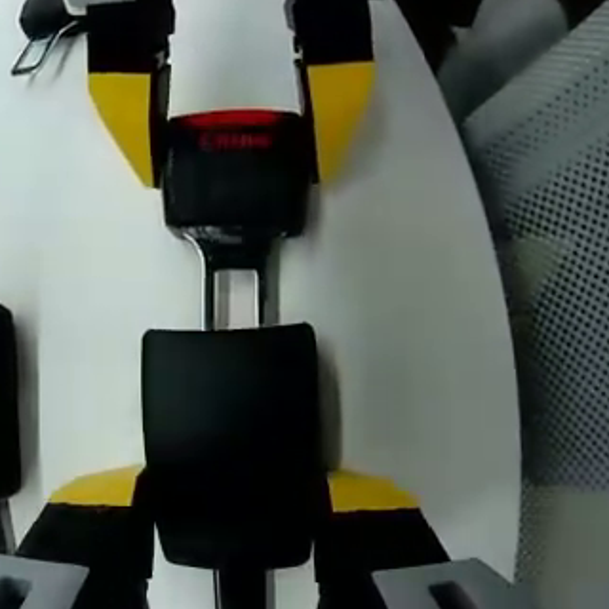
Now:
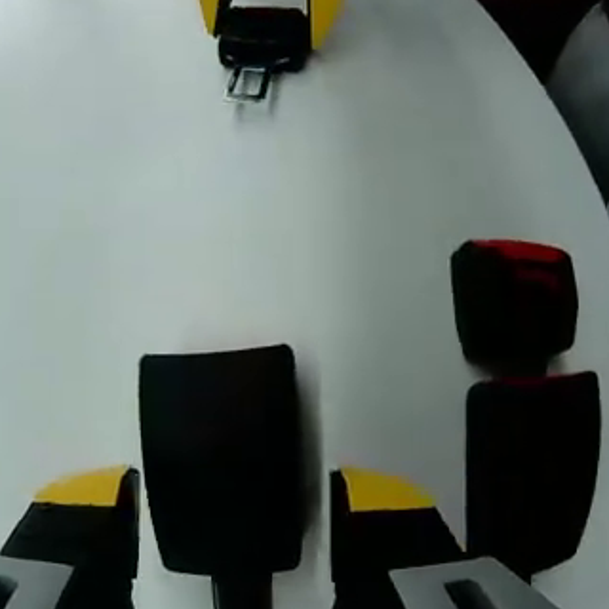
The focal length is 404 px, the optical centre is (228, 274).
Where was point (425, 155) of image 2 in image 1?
[200, 80]
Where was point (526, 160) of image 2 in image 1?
hidden
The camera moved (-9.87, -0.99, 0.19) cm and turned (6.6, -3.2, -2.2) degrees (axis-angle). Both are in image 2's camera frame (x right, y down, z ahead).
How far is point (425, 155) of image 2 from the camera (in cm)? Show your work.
In image 1: (200, 80)
Lens distortion: too large to triangulate
Estimated depth ≈ 17.9 cm
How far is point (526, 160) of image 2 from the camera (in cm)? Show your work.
In image 1: hidden, so can't triangulate
Estimated depth ≈ 17.0 cm
